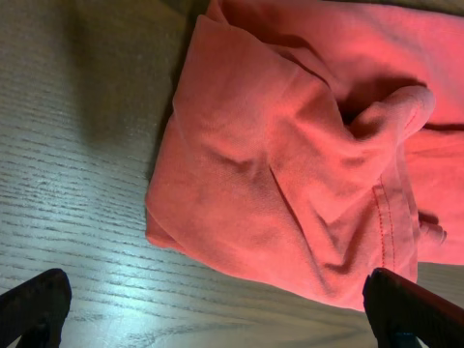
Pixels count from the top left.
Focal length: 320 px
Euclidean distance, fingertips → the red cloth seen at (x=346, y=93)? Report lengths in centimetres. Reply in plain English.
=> I'd put it at 15.2 cm.
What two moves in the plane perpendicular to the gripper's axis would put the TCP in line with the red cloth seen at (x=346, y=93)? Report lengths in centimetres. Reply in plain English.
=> It's 7.9 cm right and 3.2 cm up.
